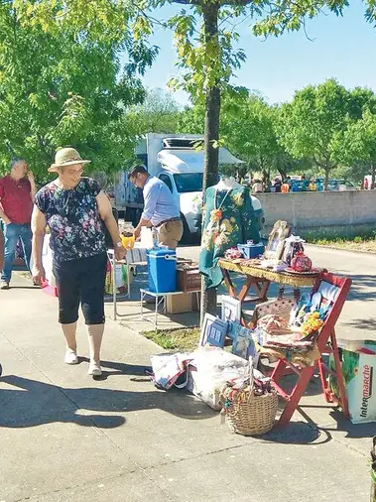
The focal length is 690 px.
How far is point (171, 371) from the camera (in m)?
5.633
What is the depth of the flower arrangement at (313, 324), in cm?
492.2
